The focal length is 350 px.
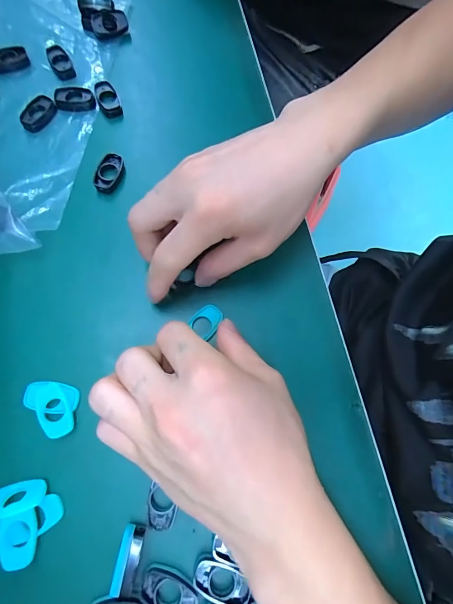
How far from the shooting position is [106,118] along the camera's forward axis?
0.955 feet

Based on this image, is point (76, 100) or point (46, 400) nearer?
point (46, 400)

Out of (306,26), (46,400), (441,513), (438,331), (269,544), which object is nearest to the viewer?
(269,544)

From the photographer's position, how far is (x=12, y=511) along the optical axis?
0.193m

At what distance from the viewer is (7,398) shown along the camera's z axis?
22.2 cm

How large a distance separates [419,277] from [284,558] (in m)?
0.256

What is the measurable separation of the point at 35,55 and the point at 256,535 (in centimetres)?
39.6

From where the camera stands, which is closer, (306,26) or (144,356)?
(144,356)

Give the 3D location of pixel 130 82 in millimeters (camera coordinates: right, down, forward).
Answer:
(-87, -200, 316)

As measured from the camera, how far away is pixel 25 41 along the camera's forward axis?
0.305 meters

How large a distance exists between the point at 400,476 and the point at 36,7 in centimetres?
51.6

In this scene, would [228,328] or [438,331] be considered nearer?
[228,328]

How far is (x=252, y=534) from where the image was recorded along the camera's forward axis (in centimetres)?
14.9

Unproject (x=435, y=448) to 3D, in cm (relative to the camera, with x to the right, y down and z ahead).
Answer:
(16.1, 11.3, 26.6)

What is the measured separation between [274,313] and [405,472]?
6.39 inches

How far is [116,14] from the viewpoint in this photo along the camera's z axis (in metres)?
0.310

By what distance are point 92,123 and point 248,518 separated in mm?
304

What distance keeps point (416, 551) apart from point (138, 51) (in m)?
0.478

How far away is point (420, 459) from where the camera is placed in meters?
0.269

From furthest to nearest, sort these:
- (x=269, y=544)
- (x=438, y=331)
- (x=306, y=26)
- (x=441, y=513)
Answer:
(x=306, y=26) → (x=438, y=331) → (x=441, y=513) → (x=269, y=544)

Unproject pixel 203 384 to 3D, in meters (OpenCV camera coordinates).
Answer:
(-0.010, 0.038, 0.157)

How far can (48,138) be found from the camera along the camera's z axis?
281 millimetres

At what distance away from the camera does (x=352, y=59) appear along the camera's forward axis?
1.612 ft
